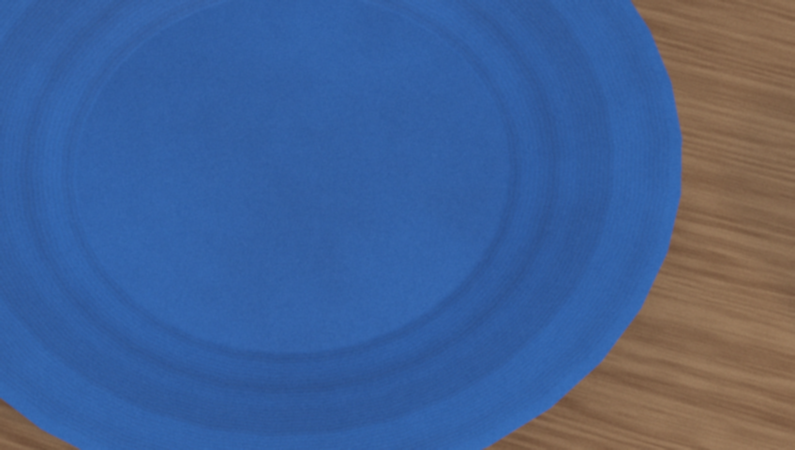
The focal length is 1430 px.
**Estimate the true distance between pixel column 741, row 151 and pixel column 30, row 232. I need it in mm. A rough figure will do.**
187

**How far does pixel column 236, row 46 lie from the point of view of this shot? I need it in mm. A rough figure will do.**
394

**Checking: how far is pixel column 30, row 232 from my camera right now? I need it in mm. A rough figure will do.**
356

**Estimate the distance that separates pixel column 162, row 196 and pixel column 89, row 7. I need it in mm. A rough figure will do.**
61

